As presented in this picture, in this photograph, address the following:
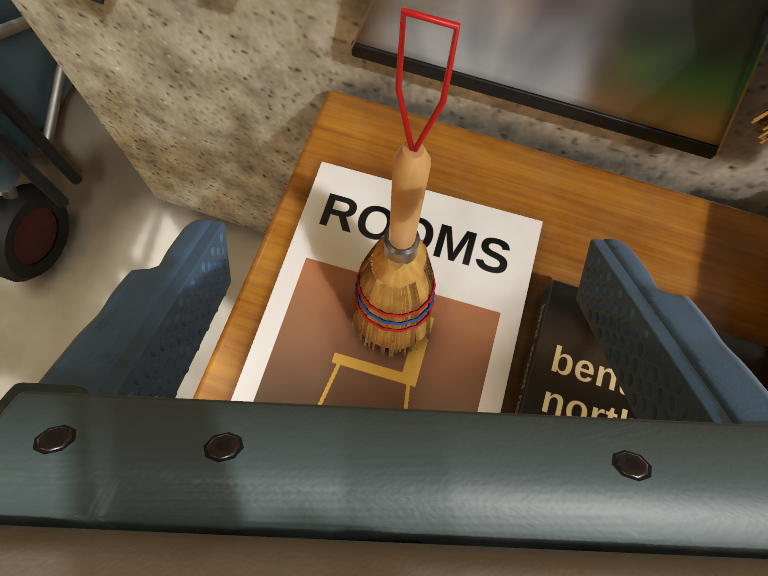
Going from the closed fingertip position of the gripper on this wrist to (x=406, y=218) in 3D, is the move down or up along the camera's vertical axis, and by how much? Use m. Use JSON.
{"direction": "up", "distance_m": 0.029}

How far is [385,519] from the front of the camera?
0.205 ft

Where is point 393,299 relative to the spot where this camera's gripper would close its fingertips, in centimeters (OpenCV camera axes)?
(0.0, 1.5, 22.0)

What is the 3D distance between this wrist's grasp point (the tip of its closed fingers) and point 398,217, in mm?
142

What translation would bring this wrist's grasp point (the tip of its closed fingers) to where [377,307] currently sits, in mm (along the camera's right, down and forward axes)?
(-11, 22, 244)

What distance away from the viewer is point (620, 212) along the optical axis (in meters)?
0.585

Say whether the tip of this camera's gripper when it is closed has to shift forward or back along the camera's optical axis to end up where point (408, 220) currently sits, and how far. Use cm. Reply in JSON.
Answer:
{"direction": "forward", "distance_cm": 14.0}

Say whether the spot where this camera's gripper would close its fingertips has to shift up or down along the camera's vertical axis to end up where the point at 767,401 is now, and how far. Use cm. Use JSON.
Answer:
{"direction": "down", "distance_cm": 2.8}

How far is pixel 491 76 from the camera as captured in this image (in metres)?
0.513

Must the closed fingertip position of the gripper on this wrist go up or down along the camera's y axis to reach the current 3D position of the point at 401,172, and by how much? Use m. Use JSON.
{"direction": "up", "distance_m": 0.045}

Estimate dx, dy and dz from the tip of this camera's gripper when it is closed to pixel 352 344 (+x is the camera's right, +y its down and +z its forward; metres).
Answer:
(-0.035, 0.059, 0.357)

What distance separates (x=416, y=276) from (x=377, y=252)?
0.030 meters

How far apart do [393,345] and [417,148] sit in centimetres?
25.8

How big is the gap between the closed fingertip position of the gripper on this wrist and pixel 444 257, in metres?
0.392

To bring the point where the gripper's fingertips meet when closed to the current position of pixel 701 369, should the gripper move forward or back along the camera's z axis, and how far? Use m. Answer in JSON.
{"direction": "back", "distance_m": 0.055}

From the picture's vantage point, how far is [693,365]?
0.110m

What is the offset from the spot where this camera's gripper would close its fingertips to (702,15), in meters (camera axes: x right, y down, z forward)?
(0.215, -0.181, 0.233)

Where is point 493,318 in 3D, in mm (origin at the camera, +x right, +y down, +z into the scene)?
(102, 28, 532)

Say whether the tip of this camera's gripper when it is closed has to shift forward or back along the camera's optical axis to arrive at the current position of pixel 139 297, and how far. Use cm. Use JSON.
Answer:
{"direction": "back", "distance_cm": 4.2}
